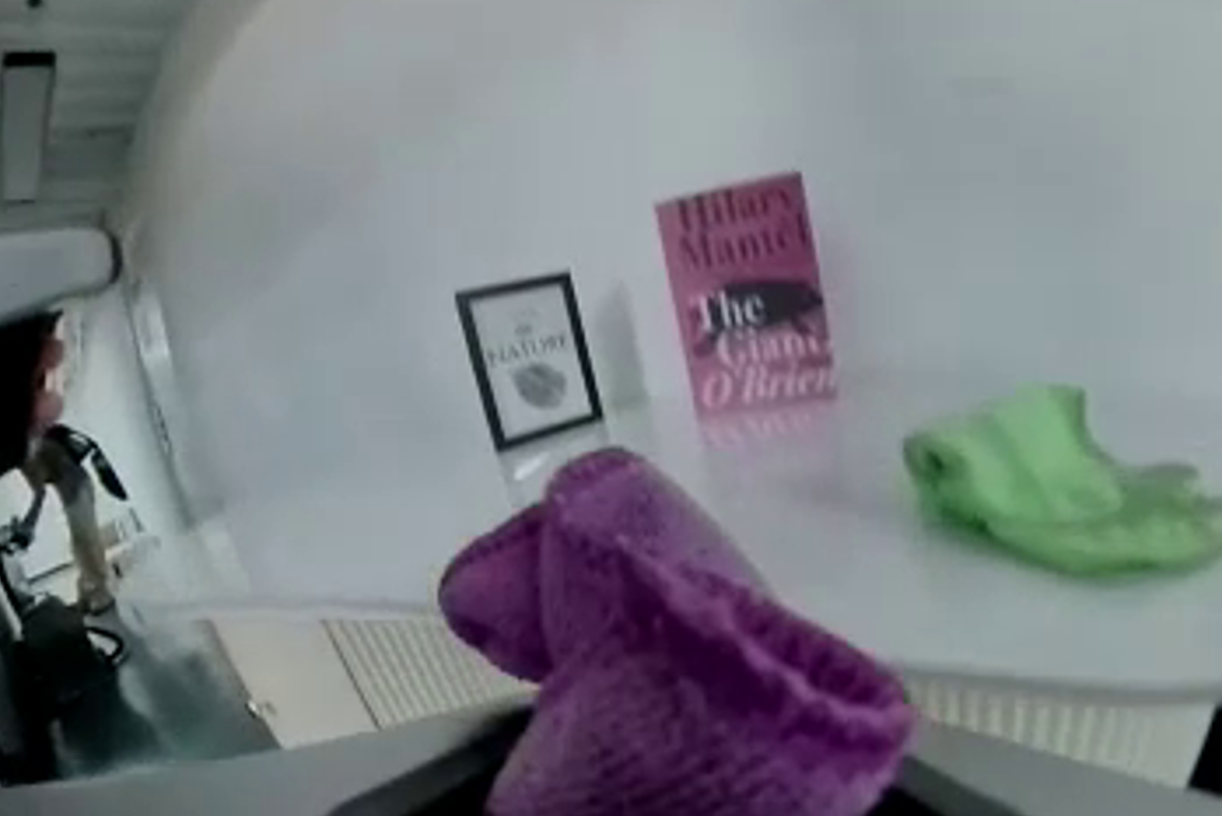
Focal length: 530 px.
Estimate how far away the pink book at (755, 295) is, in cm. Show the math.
Physical span ≈ 15.6 cm
Edges: (675, 312), (820, 283)
Span in the image = √((820 − 675)² + (312 − 283)²) = 148 px
Distance = focal length × physical span ÷ span in the image = 530 × 15.6 ÷ 148 = 55.9 cm
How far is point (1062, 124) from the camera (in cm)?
44.0
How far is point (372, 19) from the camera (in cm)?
82.3
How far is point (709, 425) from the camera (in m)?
0.557
